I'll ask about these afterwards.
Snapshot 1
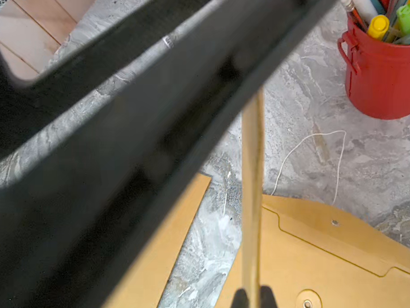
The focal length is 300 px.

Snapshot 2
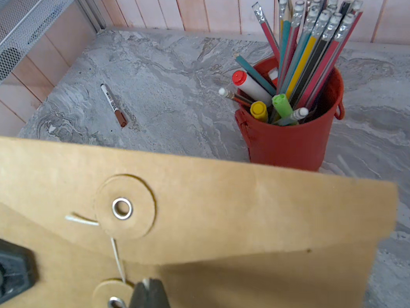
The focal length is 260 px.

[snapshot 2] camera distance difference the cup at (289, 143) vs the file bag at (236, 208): 200 millimeters
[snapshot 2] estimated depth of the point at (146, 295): 83 millimeters
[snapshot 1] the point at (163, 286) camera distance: 347 millimeters
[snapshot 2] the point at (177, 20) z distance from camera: 597 millimeters
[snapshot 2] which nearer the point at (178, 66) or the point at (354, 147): the point at (354, 147)
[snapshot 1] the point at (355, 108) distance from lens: 333 millimeters
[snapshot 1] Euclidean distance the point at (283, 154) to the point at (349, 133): 79 millimeters
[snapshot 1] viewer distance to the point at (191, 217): 364 millimeters
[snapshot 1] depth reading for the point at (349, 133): 326 millimeters
